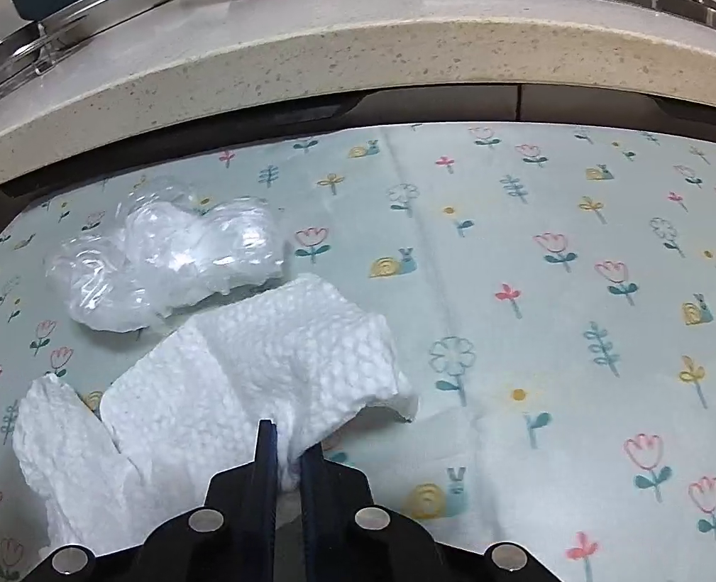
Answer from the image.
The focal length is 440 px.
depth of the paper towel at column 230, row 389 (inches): 4.8
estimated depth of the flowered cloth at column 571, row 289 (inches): 6.4
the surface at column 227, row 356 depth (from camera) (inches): 4.9
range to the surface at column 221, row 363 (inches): 4.9
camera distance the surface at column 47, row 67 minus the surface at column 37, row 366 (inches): 8.4
